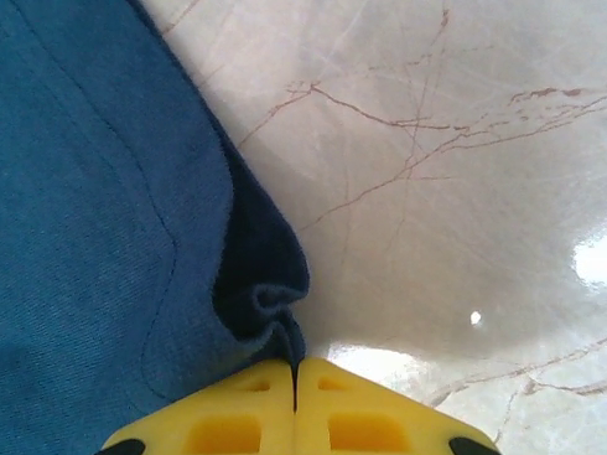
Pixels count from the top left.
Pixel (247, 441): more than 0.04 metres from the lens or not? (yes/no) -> Yes.
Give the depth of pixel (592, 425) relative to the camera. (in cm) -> 9.6
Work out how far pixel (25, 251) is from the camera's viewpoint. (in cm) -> 11.2
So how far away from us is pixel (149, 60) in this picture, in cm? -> 8.9
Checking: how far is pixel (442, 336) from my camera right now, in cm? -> 9.6
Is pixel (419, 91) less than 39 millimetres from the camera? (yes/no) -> No.
